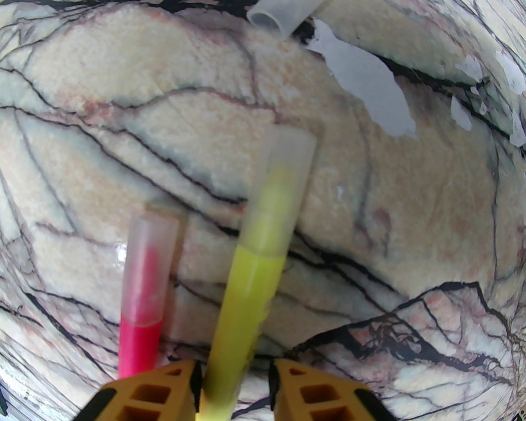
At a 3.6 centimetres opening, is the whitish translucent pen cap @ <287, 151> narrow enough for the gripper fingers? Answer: yes
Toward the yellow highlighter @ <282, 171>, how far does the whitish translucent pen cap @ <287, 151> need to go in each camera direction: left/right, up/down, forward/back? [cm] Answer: left 0.2, down 0.6, back 0.0
